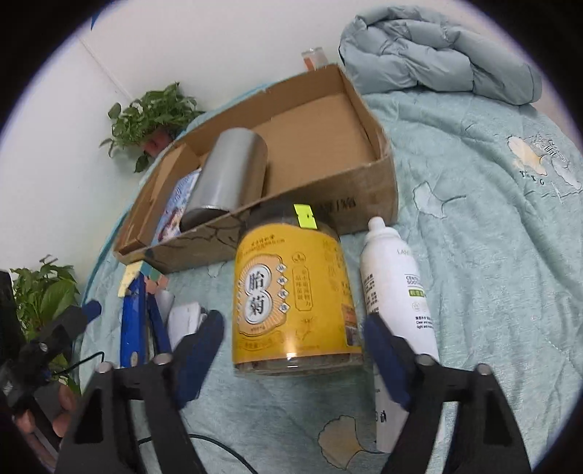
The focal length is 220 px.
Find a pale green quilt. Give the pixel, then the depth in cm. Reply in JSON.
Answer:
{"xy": [474, 190], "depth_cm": 16.9}

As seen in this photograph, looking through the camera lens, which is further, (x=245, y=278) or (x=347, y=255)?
(x=347, y=255)

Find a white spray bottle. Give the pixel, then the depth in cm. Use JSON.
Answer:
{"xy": [394, 288], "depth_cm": 13.3}

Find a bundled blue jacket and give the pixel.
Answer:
[437, 55]

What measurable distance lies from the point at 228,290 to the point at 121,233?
28.2 cm

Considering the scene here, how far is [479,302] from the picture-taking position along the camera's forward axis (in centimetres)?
12.6

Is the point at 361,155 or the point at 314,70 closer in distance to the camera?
the point at 361,155

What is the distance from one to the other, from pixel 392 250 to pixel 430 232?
0.062 metres

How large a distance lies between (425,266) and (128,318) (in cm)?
31.9

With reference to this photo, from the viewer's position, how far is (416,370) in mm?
65

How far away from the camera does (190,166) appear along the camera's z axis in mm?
438

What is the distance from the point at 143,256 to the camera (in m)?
0.271

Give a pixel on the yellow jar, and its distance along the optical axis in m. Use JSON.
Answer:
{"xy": [292, 292], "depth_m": 0.117}

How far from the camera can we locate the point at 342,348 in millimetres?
107

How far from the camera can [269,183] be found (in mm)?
307

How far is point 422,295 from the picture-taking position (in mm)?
128

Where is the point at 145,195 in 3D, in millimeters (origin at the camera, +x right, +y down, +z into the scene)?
(-318, -121, 394)

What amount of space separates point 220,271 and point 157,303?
0.109 m

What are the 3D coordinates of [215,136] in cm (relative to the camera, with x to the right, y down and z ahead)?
(-19.2, -28.5, 47.5)

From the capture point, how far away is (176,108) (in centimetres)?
73.8

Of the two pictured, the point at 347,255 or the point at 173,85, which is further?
the point at 173,85
